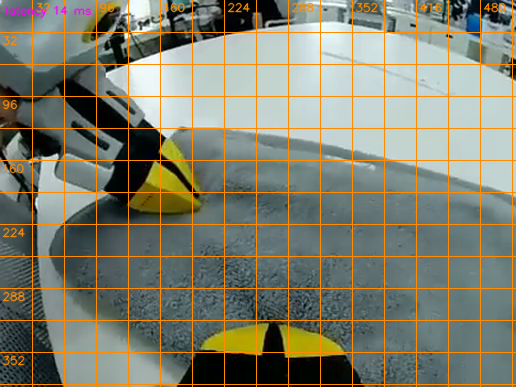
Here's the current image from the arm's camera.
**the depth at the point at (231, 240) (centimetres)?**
14.3

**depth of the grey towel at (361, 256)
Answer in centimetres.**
13.5

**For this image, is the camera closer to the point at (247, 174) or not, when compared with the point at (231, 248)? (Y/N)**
N

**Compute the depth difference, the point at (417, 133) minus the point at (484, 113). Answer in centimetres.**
-4.9

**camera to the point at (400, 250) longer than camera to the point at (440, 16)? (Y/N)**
N

